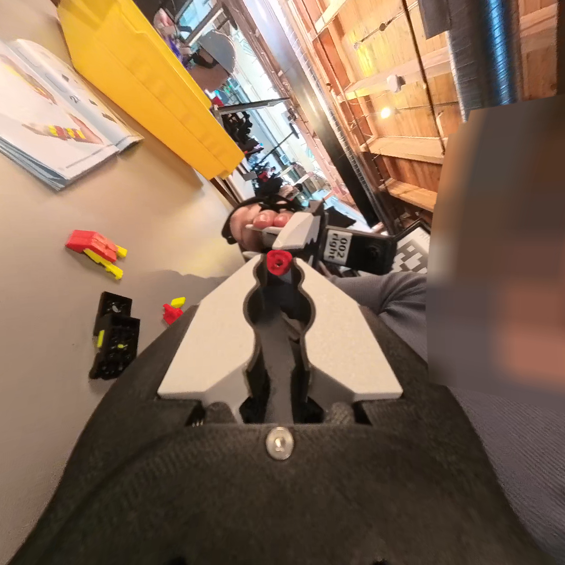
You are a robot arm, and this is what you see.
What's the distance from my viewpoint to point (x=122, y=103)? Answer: Approx. 37 cm
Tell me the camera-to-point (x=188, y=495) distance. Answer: Approx. 4 cm
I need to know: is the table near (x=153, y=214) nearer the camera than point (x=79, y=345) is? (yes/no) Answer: No
